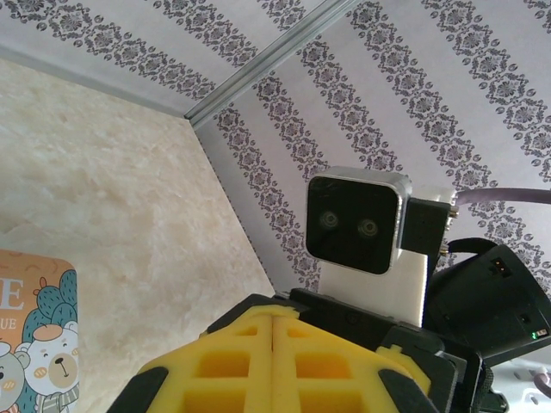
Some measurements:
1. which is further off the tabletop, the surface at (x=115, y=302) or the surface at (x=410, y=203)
the surface at (x=410, y=203)
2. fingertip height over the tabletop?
30.6 centimeters
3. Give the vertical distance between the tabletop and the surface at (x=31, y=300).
7.3 centimeters
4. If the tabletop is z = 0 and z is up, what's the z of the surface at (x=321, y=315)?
29.6 centimeters
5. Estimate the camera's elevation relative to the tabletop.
35.5 centimeters
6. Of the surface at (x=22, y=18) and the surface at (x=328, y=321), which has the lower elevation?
the surface at (x=22, y=18)
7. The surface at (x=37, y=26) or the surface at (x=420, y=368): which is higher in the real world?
the surface at (x=420, y=368)
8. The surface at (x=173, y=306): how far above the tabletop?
0.0 centimeters
